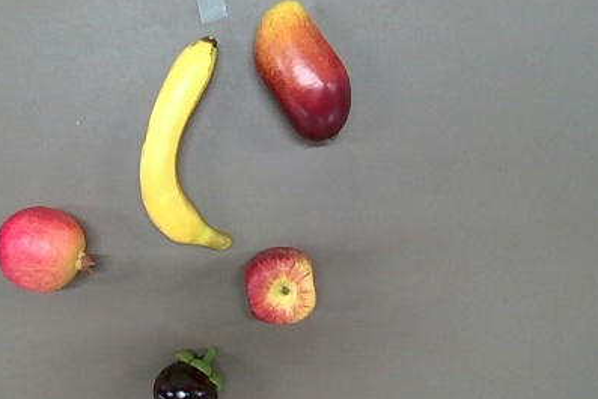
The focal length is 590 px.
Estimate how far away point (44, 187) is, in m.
0.55
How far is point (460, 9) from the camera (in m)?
0.52
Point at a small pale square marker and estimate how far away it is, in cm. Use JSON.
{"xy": [213, 9], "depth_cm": 52.1}
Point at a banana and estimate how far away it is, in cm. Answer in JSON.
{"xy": [172, 213], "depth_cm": 52.6}
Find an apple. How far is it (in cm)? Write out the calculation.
Pixel: (279, 273)
Endpoints: (275, 247), (284, 323)
Span in the image = √((284 - 275)² + (323 - 247)²) = 77 px
True span ≈ 6.8 cm
Depth = focal length × true span / span in the image = 590 × 6.8 / 77 = 52.1 cm
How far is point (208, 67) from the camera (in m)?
0.50
